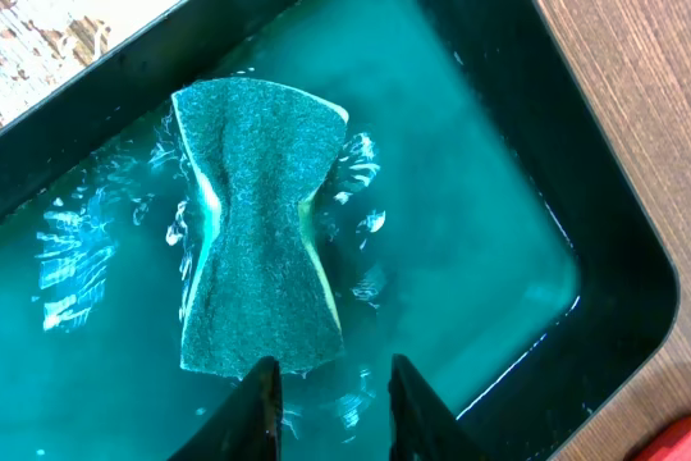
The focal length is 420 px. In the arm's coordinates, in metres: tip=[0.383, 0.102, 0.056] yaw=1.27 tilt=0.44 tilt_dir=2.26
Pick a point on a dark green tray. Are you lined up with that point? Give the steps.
Dark green tray: at (535, 407)
Going straight down, the gripper lands at: (304, 329)
Offset right in the image: about 0.096 m
Offset up in the image: about -0.042 m
Image right, in the arm's axes = (cos(yaw), sin(yaw)) = (cos(1.27), sin(1.27)) = (0.296, 0.955)
Image up, in the arm's axes = (-sin(yaw), cos(yaw)) = (-0.955, 0.296)
Move = offset right * image right + offset up * image up = 0.096 * (0.296, 0.955) + (-0.042) * (-0.955, 0.296) = (0.069, 0.079) m
New position = tip + move = (0.383, 0.102) + (0.069, 0.079) = (0.452, 0.181) m
Distance to move = sqrt(0.069^2 + 0.079^2) = 0.105 m
Lined up (within 0.02 m)? 0.105 >= 0.02, so no
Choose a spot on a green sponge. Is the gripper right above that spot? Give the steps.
Green sponge: at (262, 129)
Going straight down, the gripper lands at: (304, 329)
Offset right in the image: about -0.013 m
Offset up in the image: about 0.060 m
Image right, in the arm's axes = (cos(yaw), sin(yaw)) = (cos(1.27), sin(1.27)) = (0.296, 0.955)
Image up, in the arm's axes = (-sin(yaw), cos(yaw)) = (-0.955, 0.296)
Move = offset right * image right + offset up * image up = -0.013 * (0.296, 0.955) + 0.060 * (-0.955, 0.296) = (-0.061, 0.005) m
New position = tip + move = (0.383, 0.102) + (-0.061, 0.005) = (0.322, 0.107) m
Distance to move = sqrt((-0.061)^2 + 0.005^2) = 0.061 m
Lined up (within 0.02 m)? 0.061 >= 0.02, so no
